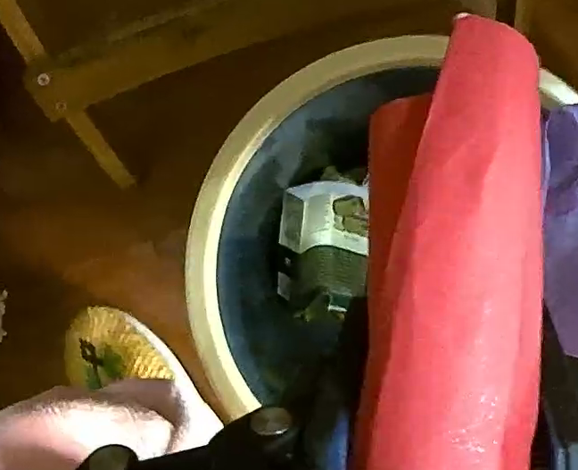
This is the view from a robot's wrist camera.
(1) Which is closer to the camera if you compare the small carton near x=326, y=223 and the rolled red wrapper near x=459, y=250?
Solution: The rolled red wrapper
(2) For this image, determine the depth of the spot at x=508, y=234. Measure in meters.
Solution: 0.078 m
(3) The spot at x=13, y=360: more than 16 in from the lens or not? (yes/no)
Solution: Yes
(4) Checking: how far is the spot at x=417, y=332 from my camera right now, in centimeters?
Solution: 7.6 cm
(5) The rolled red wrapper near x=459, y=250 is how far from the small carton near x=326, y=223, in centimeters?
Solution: 32.0 cm
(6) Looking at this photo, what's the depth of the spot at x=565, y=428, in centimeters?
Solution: 7.1 cm
